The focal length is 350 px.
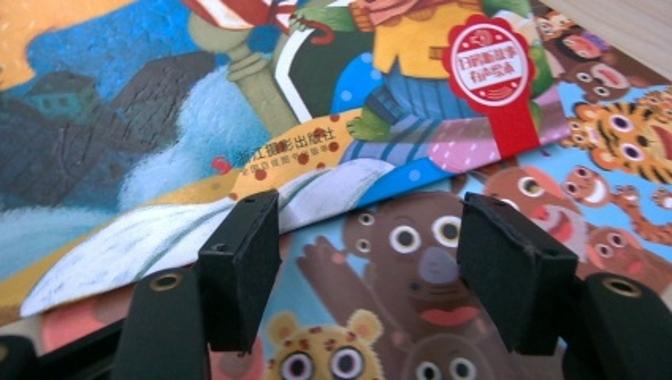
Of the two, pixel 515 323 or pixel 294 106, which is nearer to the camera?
pixel 515 323

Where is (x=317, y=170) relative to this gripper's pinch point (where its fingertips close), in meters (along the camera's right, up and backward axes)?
(-0.015, 0.015, -0.003)

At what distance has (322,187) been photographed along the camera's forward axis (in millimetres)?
113

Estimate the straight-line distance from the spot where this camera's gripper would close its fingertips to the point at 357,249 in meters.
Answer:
0.011

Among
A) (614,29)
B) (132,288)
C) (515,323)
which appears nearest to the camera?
(515,323)

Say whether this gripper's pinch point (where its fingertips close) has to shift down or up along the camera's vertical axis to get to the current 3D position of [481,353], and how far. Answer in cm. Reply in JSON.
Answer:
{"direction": "down", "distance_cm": 3.6}

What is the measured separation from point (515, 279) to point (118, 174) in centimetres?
10.6

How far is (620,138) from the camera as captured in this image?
0.136 metres

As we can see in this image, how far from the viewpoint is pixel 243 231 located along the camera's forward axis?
73 millimetres

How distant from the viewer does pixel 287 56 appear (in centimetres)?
11.3

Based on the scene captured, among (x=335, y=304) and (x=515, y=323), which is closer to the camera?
(x=515, y=323)

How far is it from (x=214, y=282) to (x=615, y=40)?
284 millimetres

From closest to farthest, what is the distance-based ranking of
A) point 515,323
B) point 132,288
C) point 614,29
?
point 515,323 → point 132,288 → point 614,29

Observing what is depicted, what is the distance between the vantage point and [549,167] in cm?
12.7

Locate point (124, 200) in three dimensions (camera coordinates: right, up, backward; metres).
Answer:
(-0.060, -0.003, -0.098)

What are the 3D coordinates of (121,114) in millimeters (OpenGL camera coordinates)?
(-66, 24, -105)

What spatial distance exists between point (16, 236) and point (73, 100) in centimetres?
4.3

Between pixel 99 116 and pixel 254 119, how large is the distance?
0.048 meters

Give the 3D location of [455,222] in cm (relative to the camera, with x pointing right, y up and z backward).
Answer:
(4.0, -1.0, -11.3)

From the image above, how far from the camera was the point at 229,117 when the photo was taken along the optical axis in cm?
10.6

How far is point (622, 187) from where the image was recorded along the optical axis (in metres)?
0.124

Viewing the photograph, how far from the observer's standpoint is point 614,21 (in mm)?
233

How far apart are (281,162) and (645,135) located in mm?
146

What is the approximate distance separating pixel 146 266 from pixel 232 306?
3.8 centimetres

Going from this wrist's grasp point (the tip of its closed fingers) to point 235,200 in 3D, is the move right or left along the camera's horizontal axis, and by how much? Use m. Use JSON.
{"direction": "left", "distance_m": 0.038}

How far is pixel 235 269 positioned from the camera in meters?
0.064

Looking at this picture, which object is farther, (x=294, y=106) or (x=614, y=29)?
(x=614, y=29)
